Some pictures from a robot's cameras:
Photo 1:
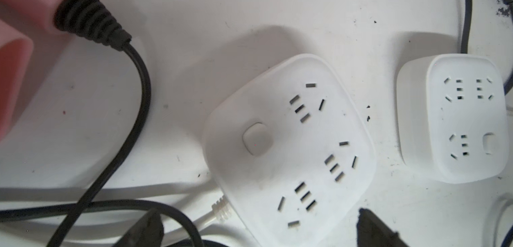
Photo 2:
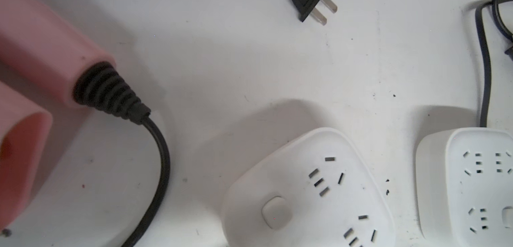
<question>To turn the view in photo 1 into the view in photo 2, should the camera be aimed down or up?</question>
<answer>up</answer>
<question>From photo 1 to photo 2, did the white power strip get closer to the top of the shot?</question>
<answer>no</answer>
